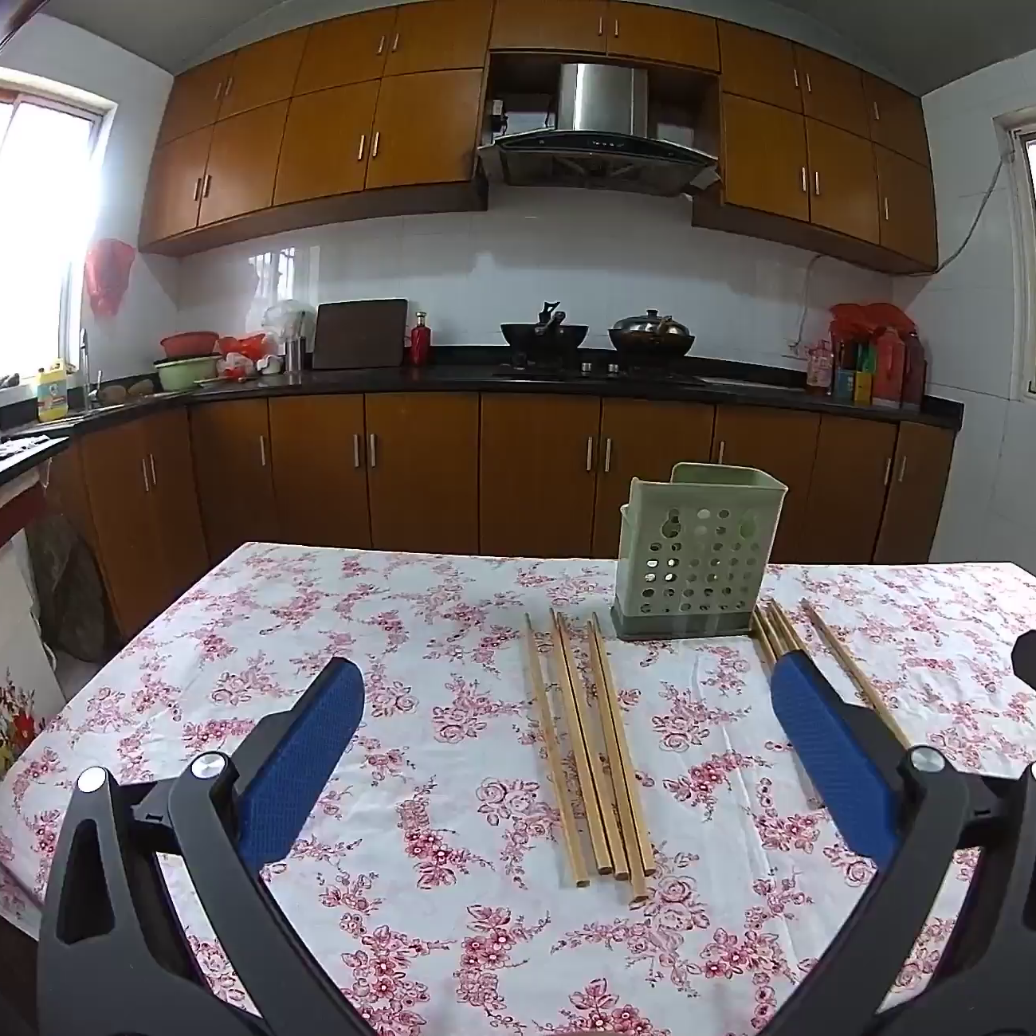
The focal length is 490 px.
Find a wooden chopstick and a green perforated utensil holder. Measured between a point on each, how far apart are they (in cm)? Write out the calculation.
Wooden chopstick: pixel (531, 649), depth ~ 37.8 cm
Green perforated utensil holder: pixel (696, 541), depth ~ 37.8 cm
Gap in the image plane ~ 15.4 cm
Depth gap = 37.8 - 37.8 = 0.0 cm
Distance = sqrt(gap in the image plane**2 + depth gap**2) = sqrt(15.4**2 + 0.0**2) = 15.4 cm
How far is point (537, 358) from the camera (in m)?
1.639
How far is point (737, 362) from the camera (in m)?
1.978
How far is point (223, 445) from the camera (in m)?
1.412
